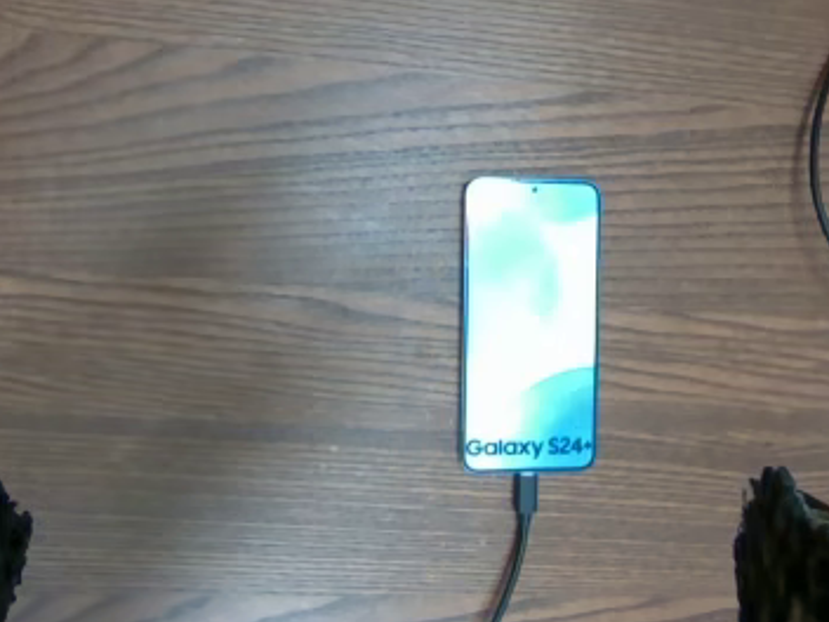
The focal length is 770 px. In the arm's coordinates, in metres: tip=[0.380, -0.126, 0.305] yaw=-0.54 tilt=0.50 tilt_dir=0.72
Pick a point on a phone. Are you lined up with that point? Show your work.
Phone: at (526, 215)
Spot straight below the gripper: (288, 324)
Error right in the image ≈ 0.126 m
Error up in the image ≈ 0.059 m
Image right, in the arm's axes = (cos(yaw), sin(yaw)) = (cos(-0.54), sin(-0.54)) = (0.858, -0.514)
Image up, in the arm's axes = (-sin(yaw), cos(yaw)) = (0.514, 0.858)
Move = error right × image right + error up × image up = 0.126 × (0.858, -0.514) + 0.059 × (0.514, 0.858) = (0.138, -0.014) m
Target = tip + move = (0.380, -0.126) + (0.138, -0.014) = (0.518, -0.140) m
Length of the move = √(0.138² + (-0.014)²) = 0.139 m
Lined up (within 0.02 m)? 0.139 ≥ 0.02, so no
